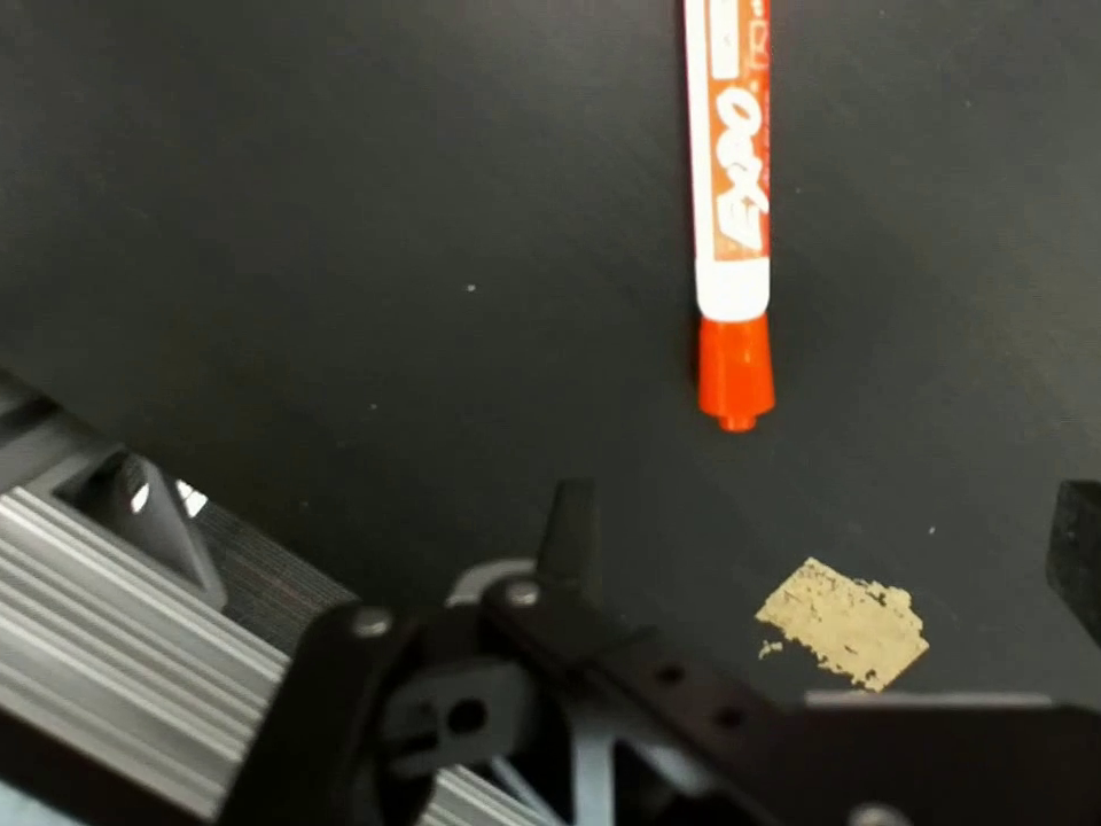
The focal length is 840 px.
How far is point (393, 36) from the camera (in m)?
0.184
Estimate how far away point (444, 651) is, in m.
0.111
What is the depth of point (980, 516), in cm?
24.3
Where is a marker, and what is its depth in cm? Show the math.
Position in the image: (741, 162)
Edges: (694, 216), (769, 214)
Size in pixels = √((769 − 694)² + (216 − 214)²) = 75 px
True size ≈ 1.7 cm
Depth = focal length × true size / size in pixels = 840 × 1.7 / 75 = 19.0 cm
